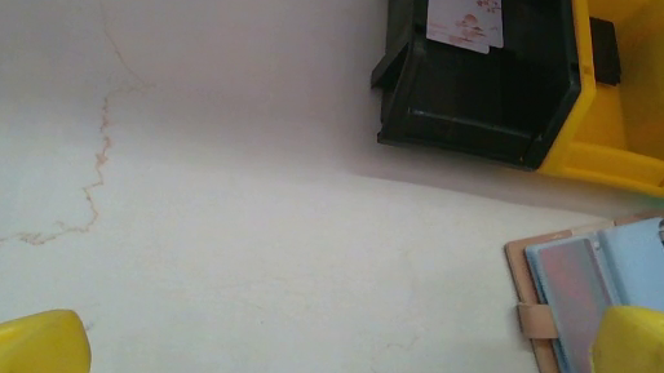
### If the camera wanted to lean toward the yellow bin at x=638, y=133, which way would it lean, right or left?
right

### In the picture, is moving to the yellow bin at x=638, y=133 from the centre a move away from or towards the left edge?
away from

